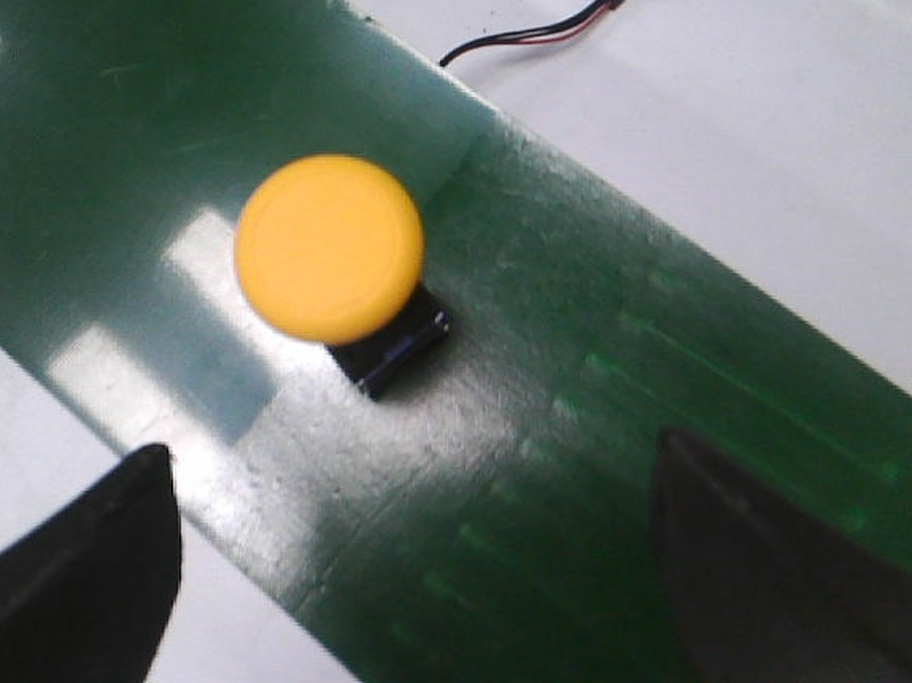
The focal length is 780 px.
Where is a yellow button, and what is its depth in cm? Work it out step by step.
Position in the image: (328, 242)
Opposite edges: (311, 338), (347, 156)
Span in pixels = √((347 - 311)² + (338 - 156)²) = 186 px
Physical span ≈ 3.7 cm
Depth = focal length × physical span / span in pixels = 780 × 3.7 / 186 = 15.5 cm
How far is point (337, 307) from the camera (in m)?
0.145
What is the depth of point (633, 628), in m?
0.198
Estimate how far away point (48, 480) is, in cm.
29.2
